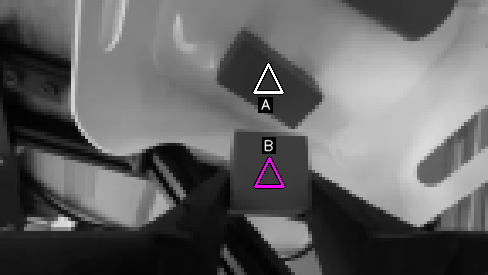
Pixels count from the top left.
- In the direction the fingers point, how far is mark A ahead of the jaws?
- Mark A: 5.4 cm.
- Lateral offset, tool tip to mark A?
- For mark A: 0.3 cm right.
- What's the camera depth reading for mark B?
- Its depth is about 9.5 cm.
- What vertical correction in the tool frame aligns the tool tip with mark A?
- Shift 3.9 cm up to line up.
